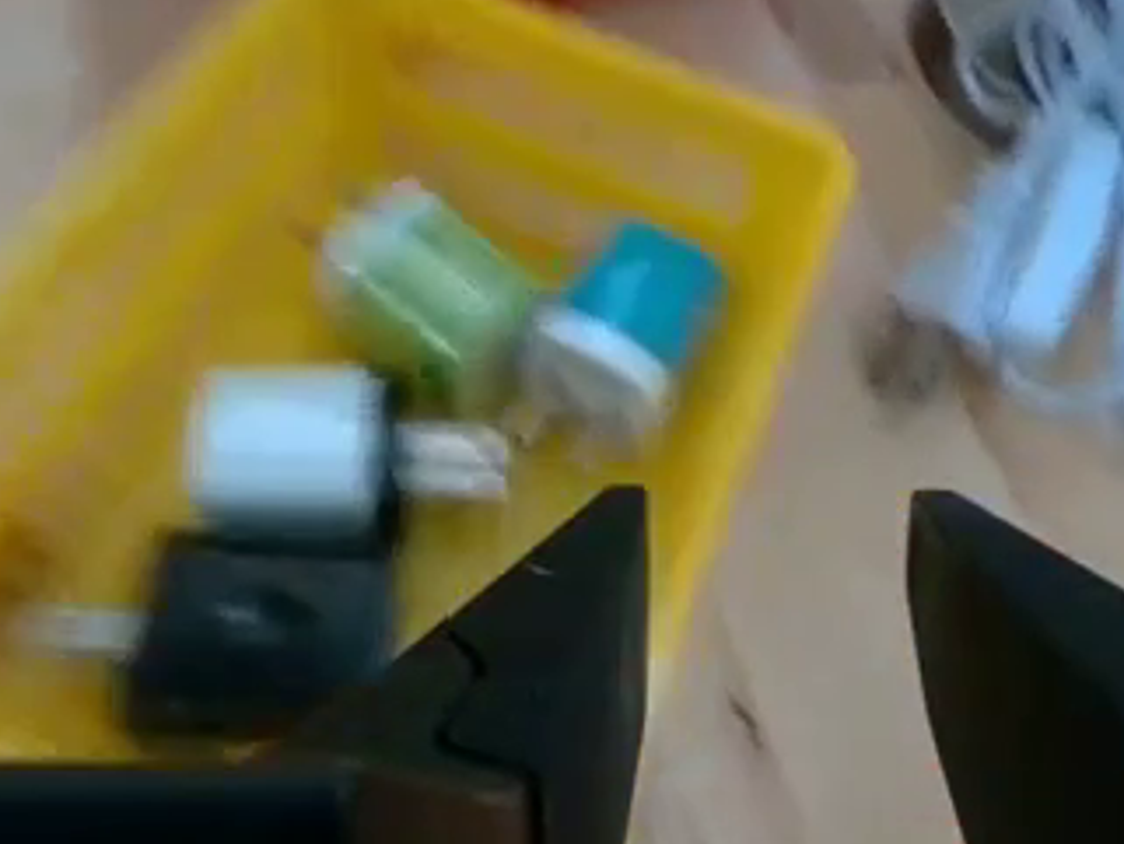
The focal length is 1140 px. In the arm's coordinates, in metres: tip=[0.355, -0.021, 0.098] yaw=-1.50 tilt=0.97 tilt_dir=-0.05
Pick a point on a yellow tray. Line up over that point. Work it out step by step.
Yellow tray: pixel (379, 71)
Where the gripper would land: (622, 804)
Gap right in the image ≈ -0.059 m
Gap up in the image ≈ 0.130 m
Image right, in the arm's axes = (cos(yaw), sin(yaw)) = (cos(-1.50), sin(-1.50)) = (0.071, -0.997)
Image up, in the arm's axes = (-sin(yaw), cos(yaw)) = (0.997, 0.071)
Move = gap right · image right + gap up · image up = -0.059 · (0.071, -0.997) + 0.130 · (0.997, 0.071) = (0.125, 0.068) m
Goal = tip + move = (0.355, -0.021) + (0.125, 0.068) = (0.480, 0.047) m
Length of the move = √(0.125² + 0.068²) = 0.142 m
Already lined up (within 0.02 m)? 0.142 ≥ 0.02, so no
